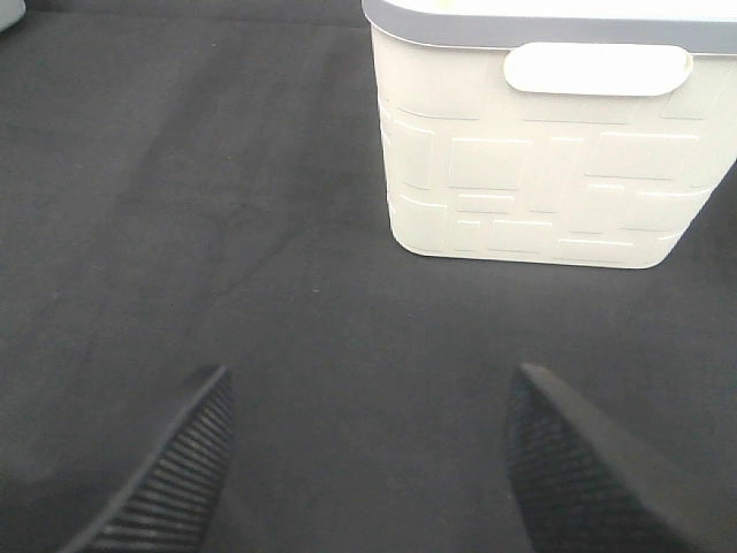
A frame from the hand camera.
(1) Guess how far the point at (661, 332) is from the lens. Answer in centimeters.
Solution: roughly 37 centimeters
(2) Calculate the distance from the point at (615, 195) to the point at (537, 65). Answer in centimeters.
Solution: roughly 11 centimeters
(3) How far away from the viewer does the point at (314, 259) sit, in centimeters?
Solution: roughly 40 centimeters
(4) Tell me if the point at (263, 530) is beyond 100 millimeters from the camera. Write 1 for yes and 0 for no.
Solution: 1
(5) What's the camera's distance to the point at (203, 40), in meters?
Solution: roughly 0.63 meters
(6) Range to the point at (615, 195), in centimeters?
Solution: roughly 33 centimeters
